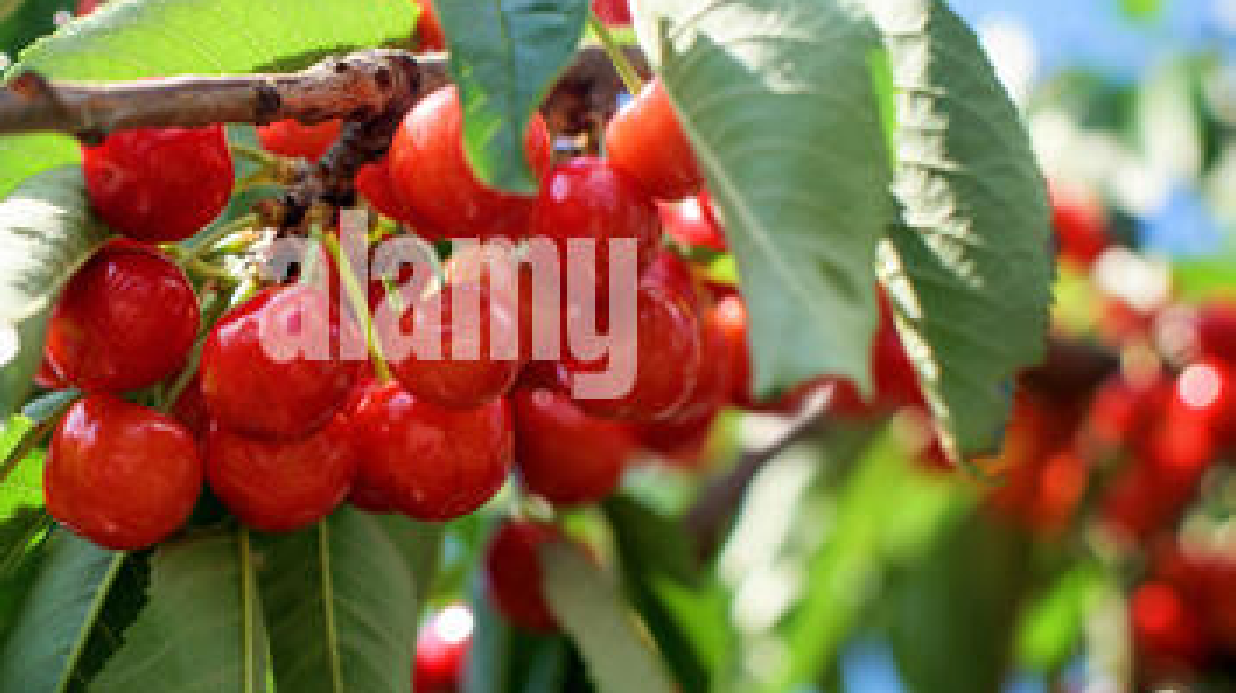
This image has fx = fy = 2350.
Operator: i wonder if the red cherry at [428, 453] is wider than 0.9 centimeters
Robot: Yes
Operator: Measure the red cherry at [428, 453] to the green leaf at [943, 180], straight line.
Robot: About 8.0 centimeters apart.
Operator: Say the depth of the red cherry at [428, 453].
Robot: It's roughly 33.0 centimeters from the lens.
